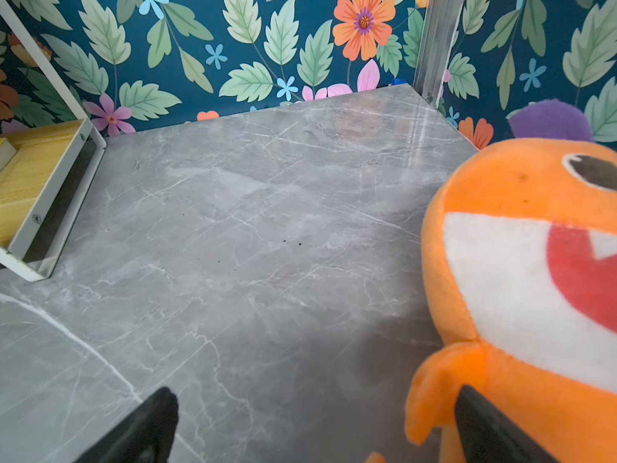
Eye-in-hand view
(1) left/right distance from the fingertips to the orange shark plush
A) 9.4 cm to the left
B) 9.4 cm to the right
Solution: B) 9.4 cm to the right
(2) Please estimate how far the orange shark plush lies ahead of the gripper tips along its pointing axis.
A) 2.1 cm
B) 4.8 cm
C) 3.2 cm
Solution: C) 3.2 cm
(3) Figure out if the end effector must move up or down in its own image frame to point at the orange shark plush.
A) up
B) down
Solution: A) up
